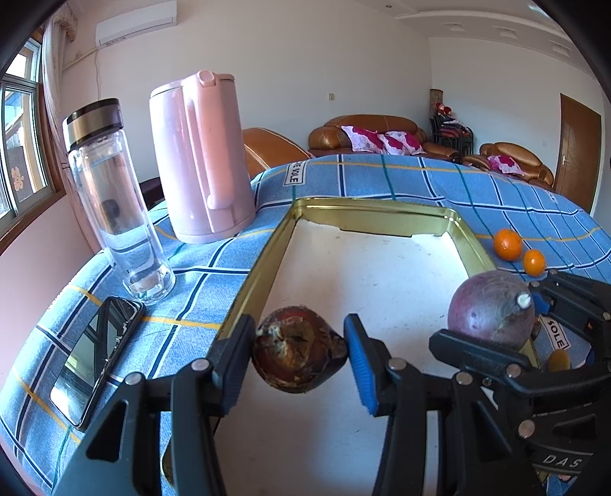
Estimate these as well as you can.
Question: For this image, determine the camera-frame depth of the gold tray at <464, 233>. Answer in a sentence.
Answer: The camera sees the gold tray at <464, 233> at a depth of 7.9 in.

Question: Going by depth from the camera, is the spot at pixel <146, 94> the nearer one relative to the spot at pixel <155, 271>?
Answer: nope

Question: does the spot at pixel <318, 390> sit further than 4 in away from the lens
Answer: yep

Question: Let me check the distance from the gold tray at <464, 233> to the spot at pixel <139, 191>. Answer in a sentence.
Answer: A straight line from the gold tray at <464, 233> to the spot at pixel <139, 191> would be 13.5 in long.

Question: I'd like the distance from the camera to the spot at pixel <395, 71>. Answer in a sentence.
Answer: The spot at pixel <395, 71> sits 96.6 in from the camera.

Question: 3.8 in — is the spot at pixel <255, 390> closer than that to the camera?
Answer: nope

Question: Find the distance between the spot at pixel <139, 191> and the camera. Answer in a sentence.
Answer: The distance from the camera to the spot at pixel <139, 191> is 7.5 in.

